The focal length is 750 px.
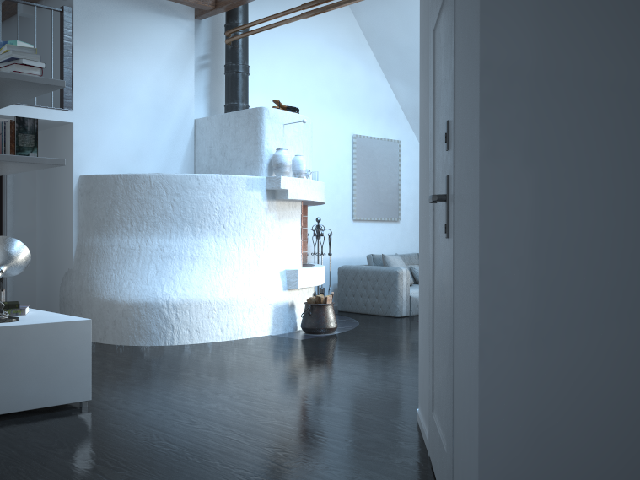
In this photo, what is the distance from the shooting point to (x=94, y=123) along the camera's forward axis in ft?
25.1

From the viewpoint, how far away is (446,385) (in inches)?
105

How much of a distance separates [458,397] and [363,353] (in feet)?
13.3

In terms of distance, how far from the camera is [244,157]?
25.5 feet

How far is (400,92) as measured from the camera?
10876mm

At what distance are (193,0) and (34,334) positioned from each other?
16.4ft

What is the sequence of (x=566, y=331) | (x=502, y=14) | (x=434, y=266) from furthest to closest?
(x=434, y=266) → (x=502, y=14) → (x=566, y=331)

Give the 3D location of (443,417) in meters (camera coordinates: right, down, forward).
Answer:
(0.46, 0.66, 2.80)

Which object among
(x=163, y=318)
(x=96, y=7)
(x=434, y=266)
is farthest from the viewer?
(x=96, y=7)

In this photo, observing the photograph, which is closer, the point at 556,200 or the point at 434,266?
the point at 556,200

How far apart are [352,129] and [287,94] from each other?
1222mm

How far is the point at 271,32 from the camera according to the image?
9.42 m

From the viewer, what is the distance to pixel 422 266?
3.87 meters

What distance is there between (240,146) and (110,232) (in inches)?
62.6

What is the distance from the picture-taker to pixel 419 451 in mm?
3431

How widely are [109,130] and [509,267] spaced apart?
6.61 m

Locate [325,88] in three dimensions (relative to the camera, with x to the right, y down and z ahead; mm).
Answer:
(69, -2024, 10032)

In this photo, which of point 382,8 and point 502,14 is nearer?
point 502,14

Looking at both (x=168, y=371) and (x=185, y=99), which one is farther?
(x=185, y=99)

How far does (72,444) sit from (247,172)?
14.8 ft

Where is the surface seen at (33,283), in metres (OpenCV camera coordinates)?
(-3.09, 0.47, 8.13)

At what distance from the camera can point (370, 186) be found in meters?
10.6

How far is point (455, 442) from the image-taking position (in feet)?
7.75
